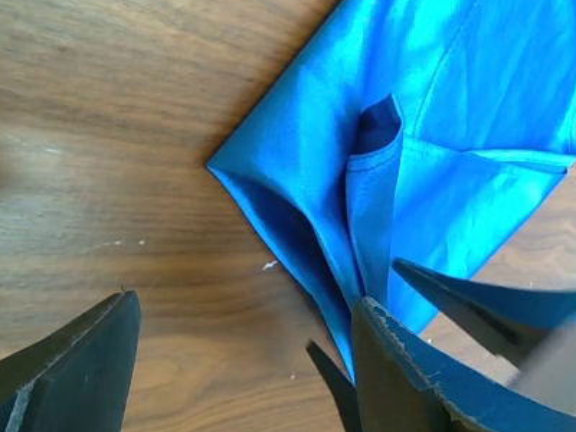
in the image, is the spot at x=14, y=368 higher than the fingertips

no

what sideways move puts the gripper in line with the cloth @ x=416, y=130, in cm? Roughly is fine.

right by 8 centimeters

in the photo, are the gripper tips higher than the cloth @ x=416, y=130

no

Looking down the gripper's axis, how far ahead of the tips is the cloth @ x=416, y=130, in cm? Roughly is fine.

15 centimeters

